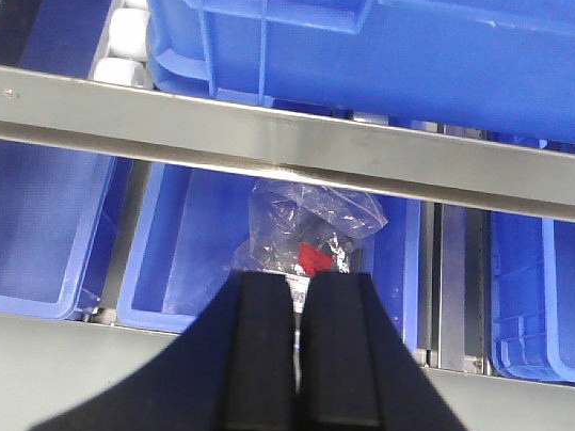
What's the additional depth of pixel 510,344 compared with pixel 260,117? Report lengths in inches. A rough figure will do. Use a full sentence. The depth of pixel 510,344 minus the depth of pixel 260,117 comes out to 17 in.
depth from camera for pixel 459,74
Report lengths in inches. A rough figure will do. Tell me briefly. Pixel 459,74 appears at a camera distance of 10 in.
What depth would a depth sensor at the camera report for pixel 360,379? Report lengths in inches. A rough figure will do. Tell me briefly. The camera depth at pixel 360,379 is 3 in.
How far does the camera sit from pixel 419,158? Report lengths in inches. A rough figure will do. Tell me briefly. The camera depth at pixel 419,158 is 12 in.
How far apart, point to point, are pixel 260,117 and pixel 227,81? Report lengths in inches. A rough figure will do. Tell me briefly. The estimated distance from pixel 227,81 to pixel 260,117 is 1 in.
